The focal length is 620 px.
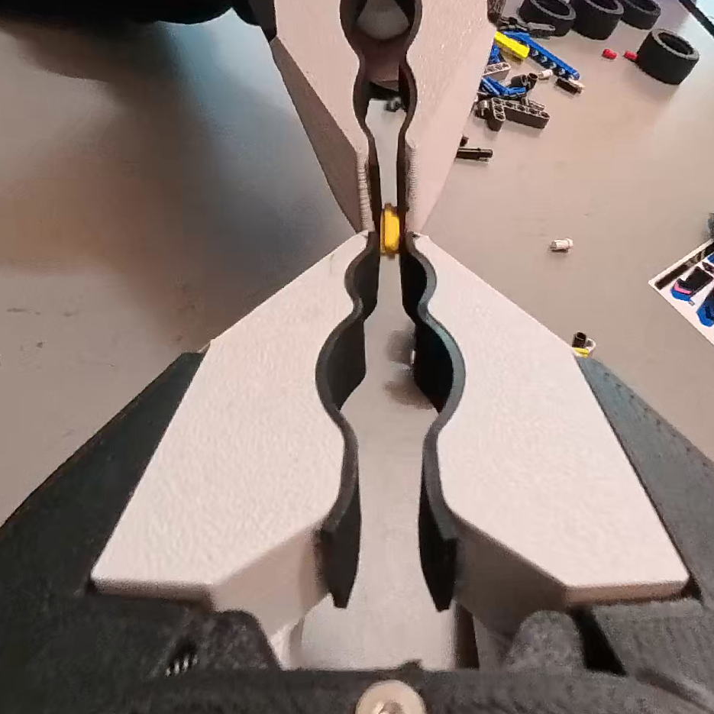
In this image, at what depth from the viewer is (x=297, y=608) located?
7.8 centimetres

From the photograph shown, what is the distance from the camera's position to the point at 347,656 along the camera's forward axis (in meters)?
0.183

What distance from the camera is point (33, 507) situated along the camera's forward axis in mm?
75

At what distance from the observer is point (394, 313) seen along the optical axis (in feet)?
0.833

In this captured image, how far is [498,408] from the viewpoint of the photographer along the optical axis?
85 mm

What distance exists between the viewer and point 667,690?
57 mm

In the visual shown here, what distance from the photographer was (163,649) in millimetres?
63
